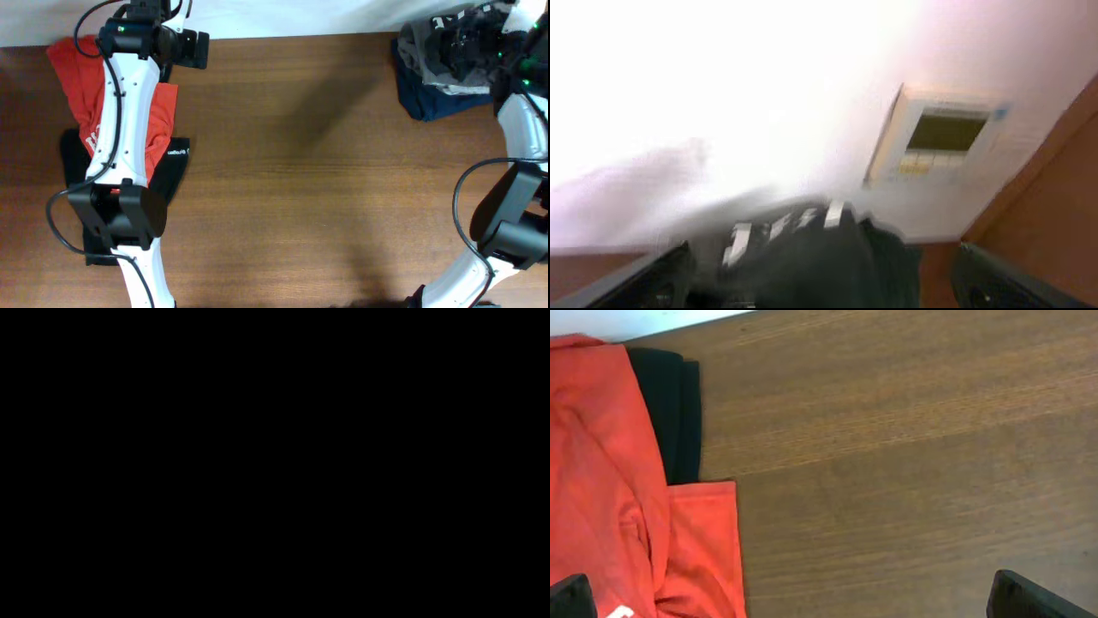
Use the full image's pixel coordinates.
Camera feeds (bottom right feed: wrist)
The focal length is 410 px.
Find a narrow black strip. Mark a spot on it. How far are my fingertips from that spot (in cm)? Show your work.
Where the fingertips would meet: at (790, 595), depth ≈ 9.5 cm
Narrow black strip: at (671, 401), depth ≈ 35.8 cm
Forward = object depth − fingertip depth = 35.8 − 9.5 = 26.3 cm
Right of the fingertips ≈ -10.8 cm
Down from the fingertips ≈ -7.7 cm
Total distance = √(forward² + right² + down²) = √(26.3² + (-10.8)² + (-7.7)²) = 29.5 cm
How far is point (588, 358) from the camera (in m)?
0.363
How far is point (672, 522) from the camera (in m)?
0.337
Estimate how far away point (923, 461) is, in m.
0.335
